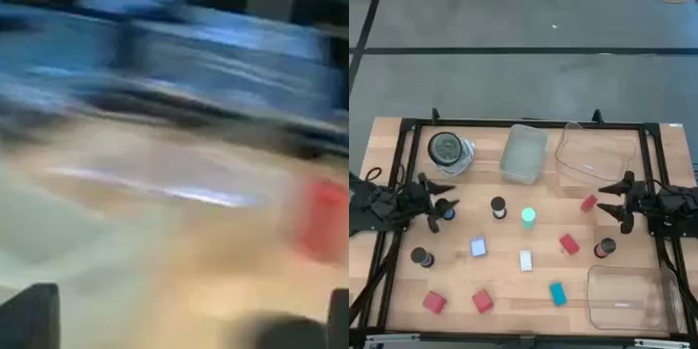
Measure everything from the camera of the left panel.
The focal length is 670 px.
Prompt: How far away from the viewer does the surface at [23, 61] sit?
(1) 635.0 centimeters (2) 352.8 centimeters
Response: (2) 352.8 centimeters

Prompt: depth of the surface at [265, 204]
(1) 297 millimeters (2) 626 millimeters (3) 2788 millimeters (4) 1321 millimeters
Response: (2) 626 millimeters

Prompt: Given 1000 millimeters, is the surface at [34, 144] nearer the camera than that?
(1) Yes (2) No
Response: (1) Yes

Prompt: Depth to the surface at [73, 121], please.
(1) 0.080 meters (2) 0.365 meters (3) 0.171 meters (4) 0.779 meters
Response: (4) 0.779 meters

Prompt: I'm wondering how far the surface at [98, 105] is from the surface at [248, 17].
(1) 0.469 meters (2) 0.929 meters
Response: (1) 0.469 meters

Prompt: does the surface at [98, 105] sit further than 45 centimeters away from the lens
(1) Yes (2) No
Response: (1) Yes

